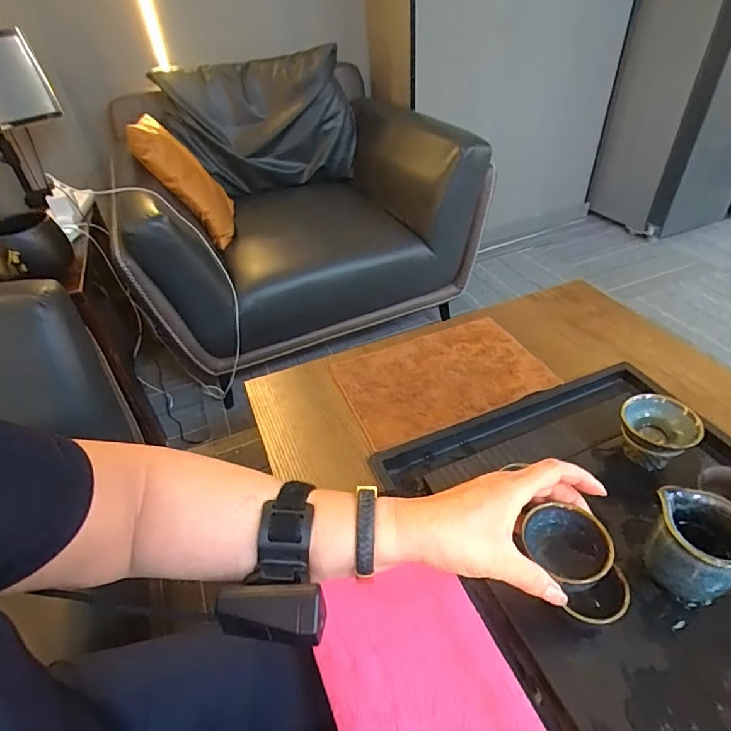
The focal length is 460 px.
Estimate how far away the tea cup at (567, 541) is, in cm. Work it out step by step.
Edge pixels: (531, 509), (606, 576)
Physical size ~ 7.6 cm
Apparent size = sqrt((606 - 531)**2 + (576 - 509)**2) = 101 px
Depth = focal length * physical size / apparent size = 460 * 7.6 / 101 = 34.6 cm
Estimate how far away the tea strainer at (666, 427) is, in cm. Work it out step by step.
Edge pixels: (620, 431), (704, 431)
Physical size ~ 9.1 cm
Apparent size = 704 - 620 = 84 px
Depth = focal length * physical size / apparent size = 460 * 9.1 / 84 = 49.8 cm
